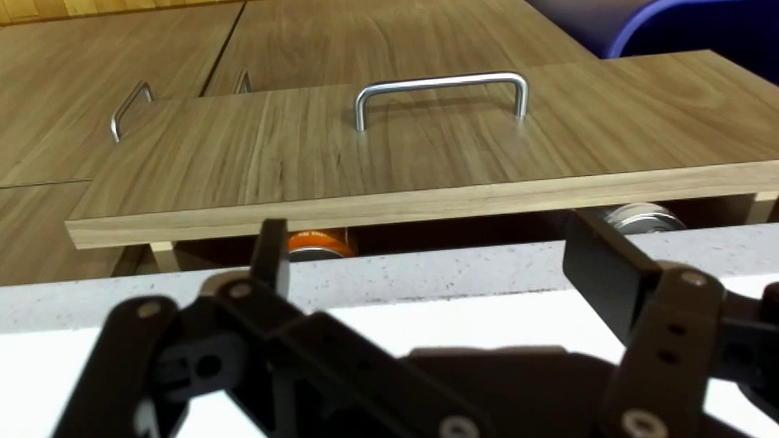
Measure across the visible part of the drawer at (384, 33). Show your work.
Physical span ≈ 41.8 cm
Opposite edges: (226, 48), (546, 19)
Span in pixels = √((546 - 226)² + (48 - 19)²) = 321 px
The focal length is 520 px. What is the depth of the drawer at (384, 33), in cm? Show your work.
Depth = focal length · physical span / span in pixels = 520 · 41.8 / 321 = 67.7 cm
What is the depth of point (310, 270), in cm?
27.2
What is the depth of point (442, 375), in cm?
8.9
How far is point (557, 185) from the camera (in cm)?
28.6
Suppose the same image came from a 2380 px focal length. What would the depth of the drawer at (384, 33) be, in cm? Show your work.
Depth = focal length · physical span / span in pixels = 2380 · 41.8 / 321 = 309.9 cm
